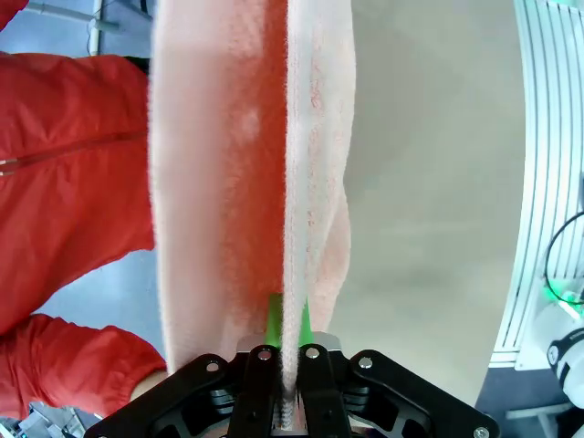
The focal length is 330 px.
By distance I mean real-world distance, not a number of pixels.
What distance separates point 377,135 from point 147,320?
1901 millimetres

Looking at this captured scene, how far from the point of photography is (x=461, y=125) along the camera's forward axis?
1.395ft

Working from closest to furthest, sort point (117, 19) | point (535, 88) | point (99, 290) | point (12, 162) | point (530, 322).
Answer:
point (12, 162) → point (535, 88) → point (530, 322) → point (117, 19) → point (99, 290)

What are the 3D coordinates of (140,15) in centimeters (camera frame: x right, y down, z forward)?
(-81.6, -112.3, 140.6)

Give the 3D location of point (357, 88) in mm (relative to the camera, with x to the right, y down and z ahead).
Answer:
(97, -200, 454)

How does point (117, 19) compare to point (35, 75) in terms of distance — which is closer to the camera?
point (35, 75)

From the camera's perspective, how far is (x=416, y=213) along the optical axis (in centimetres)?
47.7

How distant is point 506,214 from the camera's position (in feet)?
1.431

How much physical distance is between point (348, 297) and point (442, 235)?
0.184 meters

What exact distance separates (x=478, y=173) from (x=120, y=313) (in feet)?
7.110

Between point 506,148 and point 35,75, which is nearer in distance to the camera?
point 35,75

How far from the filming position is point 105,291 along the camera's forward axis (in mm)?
1935

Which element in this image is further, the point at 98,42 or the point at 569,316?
the point at 98,42

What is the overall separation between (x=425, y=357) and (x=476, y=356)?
3.89 inches

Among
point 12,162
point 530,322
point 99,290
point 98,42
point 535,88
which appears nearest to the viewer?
point 12,162

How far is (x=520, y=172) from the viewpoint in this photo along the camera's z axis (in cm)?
41.4

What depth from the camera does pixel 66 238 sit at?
39.3cm

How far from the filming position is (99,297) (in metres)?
1.970

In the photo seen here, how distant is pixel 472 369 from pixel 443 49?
548 millimetres

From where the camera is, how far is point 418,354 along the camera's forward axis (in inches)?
20.98

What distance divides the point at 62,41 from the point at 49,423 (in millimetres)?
4297

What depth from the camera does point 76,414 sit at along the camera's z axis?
2.589m

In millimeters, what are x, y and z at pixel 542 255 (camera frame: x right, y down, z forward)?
(529, 67, 554)
